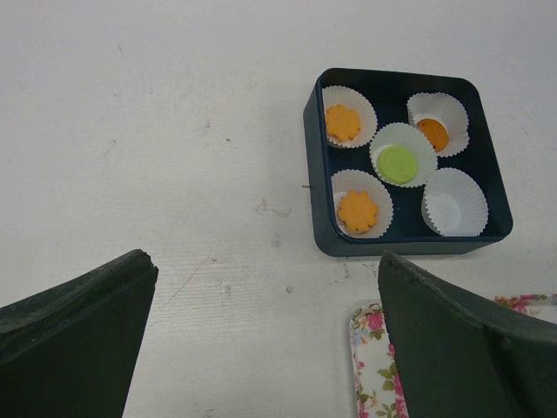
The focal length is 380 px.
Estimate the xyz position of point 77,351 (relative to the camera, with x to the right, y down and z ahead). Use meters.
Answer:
(-0.050, 0.035, 0.091)

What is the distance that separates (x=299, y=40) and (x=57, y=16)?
10.95 inches

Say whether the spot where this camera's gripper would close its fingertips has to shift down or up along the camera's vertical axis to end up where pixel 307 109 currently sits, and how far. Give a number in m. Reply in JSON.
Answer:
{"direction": "up", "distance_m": 0.128}

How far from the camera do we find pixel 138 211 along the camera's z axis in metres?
0.360

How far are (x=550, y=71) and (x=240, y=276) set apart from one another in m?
0.518

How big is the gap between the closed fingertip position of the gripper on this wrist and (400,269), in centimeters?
5.3

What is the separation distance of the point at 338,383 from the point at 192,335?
13.9cm

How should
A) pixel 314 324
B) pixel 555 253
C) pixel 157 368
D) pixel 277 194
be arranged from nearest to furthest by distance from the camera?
1. pixel 157 368
2. pixel 314 324
3. pixel 277 194
4. pixel 555 253

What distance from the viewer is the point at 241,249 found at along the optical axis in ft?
1.197

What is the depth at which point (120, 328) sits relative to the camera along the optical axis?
0.379 feet

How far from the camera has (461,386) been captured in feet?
0.265

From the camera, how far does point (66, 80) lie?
39.3cm

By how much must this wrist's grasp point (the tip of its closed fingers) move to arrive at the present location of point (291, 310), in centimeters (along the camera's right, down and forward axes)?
(1.8, 7.7, 20.4)

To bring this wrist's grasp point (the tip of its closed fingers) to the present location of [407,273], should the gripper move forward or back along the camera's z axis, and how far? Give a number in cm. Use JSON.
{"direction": "back", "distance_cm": 3.2}

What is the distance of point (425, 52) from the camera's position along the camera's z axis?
49.6cm

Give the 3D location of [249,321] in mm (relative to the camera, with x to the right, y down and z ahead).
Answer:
(-27, 103, 343)

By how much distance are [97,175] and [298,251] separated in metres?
0.210

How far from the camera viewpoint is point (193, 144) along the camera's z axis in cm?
39.3

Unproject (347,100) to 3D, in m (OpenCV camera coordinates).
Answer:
(0.077, -0.120, 0.421)

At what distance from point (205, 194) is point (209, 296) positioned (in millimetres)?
101

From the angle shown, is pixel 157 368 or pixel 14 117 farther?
pixel 14 117

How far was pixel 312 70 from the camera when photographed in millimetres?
453

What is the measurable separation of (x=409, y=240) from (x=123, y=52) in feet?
1.190

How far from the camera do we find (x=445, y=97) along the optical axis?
1.425 ft

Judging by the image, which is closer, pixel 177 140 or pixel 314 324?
pixel 314 324

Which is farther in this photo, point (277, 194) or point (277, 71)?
point (277, 71)

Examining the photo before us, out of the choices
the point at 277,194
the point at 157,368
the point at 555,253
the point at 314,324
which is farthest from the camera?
the point at 555,253
